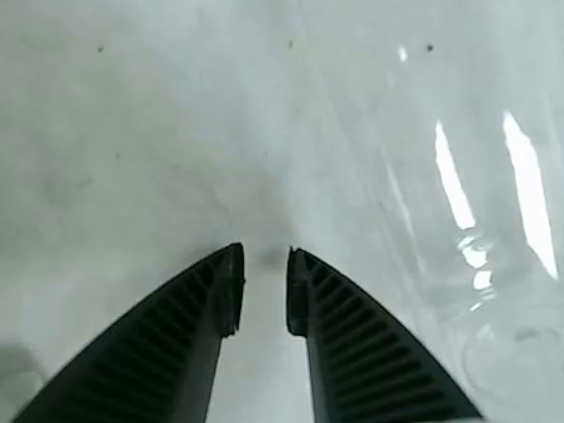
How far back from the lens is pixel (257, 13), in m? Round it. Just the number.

0.12

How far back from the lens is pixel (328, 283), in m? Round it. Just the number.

0.12

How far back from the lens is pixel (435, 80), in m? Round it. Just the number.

0.12

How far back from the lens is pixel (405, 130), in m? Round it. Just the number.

0.12

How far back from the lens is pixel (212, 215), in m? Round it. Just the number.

0.13

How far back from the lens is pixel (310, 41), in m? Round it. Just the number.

0.12

